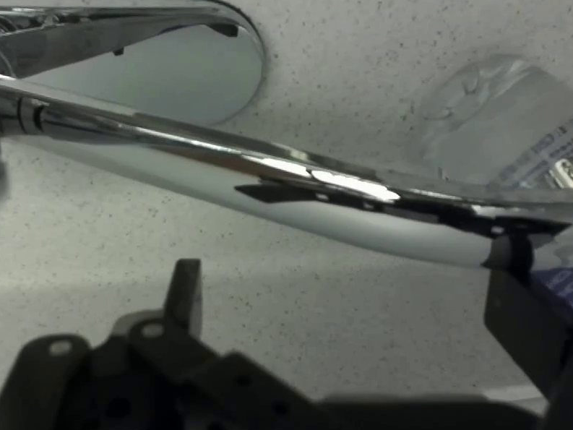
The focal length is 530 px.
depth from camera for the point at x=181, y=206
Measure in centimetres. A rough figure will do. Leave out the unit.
29

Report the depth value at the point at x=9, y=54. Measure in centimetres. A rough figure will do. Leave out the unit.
20

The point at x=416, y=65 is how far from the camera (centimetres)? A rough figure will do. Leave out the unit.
27

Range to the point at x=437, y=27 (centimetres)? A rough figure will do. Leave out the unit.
25

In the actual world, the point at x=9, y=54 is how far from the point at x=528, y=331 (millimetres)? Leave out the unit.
204

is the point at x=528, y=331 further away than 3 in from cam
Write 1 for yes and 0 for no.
1

